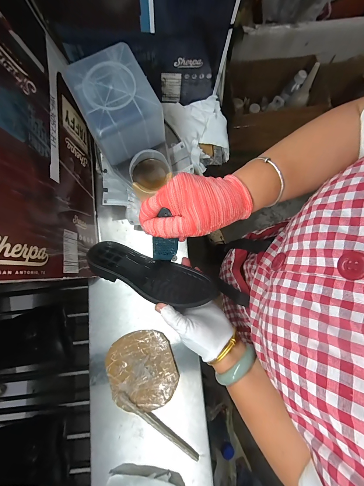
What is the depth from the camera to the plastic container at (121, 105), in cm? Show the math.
Opposite edges: (68, 64), (132, 183)
True span parallel to the image plane ~ 28.3 cm
Span in the image = sqrt((132 - 68)**2 + (183 - 64)**2) = 135 px
Focal length ~ 220 px
Distance = focal length * true span / span in the image = 220 * 28.3 / 135 = 46.1 cm
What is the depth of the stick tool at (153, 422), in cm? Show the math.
Opposite edges: (117, 396), (199, 456)
True span parallel to the image plane ~ 20.9 cm
Span in the image = sqrt((199 - 117)**2 + (456 - 396)**2) = 102 px
Distance = focal length * true span / span in the image = 220 * 20.9 / 102 = 45.1 cm
